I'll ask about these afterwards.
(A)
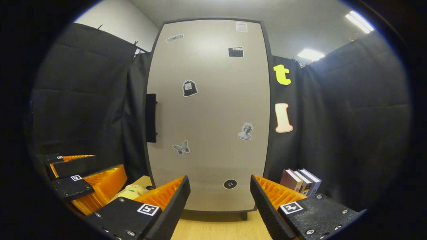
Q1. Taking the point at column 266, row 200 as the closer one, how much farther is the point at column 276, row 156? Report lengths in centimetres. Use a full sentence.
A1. From the viewpoint, the point at column 276, row 156 is farther than the point at column 266, row 200 by approximately 65.5 cm.

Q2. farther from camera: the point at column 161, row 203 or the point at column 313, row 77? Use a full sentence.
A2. Between the point at column 313, row 77 and the point at column 161, row 203, the one that lies farther from the camera is the point at column 313, row 77.

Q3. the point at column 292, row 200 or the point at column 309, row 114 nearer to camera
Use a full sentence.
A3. Of the point at column 292, row 200 and the point at column 309, row 114, the camera is closer to the point at column 292, row 200.

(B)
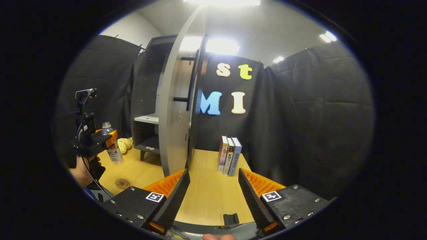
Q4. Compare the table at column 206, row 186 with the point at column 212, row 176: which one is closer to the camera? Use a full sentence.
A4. Of the table at column 206, row 186 and the point at column 212, row 176, the shallower in depth is the table at column 206, row 186.

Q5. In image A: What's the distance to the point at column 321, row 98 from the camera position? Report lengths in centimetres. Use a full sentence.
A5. The picture puts the point at column 321, row 98 at a depth of 62.7 cm.

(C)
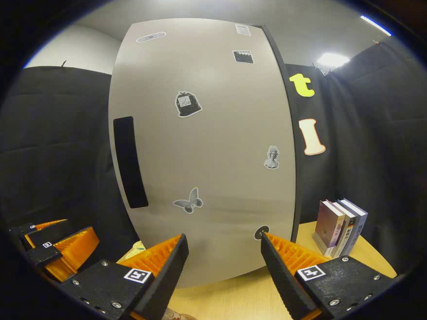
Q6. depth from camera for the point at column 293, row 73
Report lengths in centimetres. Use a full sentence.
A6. In camera coordinates, the point at column 293, row 73 has a depth of 104.5 cm.

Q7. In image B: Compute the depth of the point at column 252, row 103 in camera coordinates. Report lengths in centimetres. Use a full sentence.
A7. The distance from the camera to the point at column 252, row 103 is 118.5 cm.

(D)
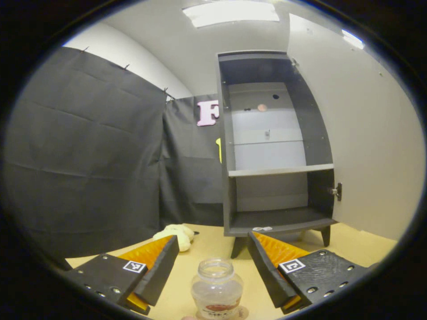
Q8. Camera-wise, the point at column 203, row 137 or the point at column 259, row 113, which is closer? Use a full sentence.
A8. Of the point at column 203, row 137 and the point at column 259, row 113, the camera is closer to the point at column 259, row 113.

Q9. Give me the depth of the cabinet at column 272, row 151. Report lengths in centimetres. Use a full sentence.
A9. The range from the camera to the cabinet at column 272, row 151 is 72.4 cm.

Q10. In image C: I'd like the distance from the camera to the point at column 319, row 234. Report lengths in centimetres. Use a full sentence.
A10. The distance between the lens and the point at column 319, row 234 is 49.5 cm.

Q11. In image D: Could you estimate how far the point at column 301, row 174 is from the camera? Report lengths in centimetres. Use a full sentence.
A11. The distance between the lens and the point at column 301, row 174 is 66.2 cm.

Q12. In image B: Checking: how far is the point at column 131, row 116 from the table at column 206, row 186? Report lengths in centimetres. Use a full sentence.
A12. A string stretched from the point at column 131, row 116 to the table at column 206, row 186 would measure 59.4 cm.

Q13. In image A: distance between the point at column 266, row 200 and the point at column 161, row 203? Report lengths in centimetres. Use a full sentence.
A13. The distance of the point at column 266, row 200 from the point at column 161, row 203 is about 8.9 cm.

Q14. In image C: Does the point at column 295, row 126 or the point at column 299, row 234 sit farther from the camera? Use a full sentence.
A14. Of the point at column 295, row 126 and the point at column 299, row 234, the one sitting further away is the point at column 299, row 234.

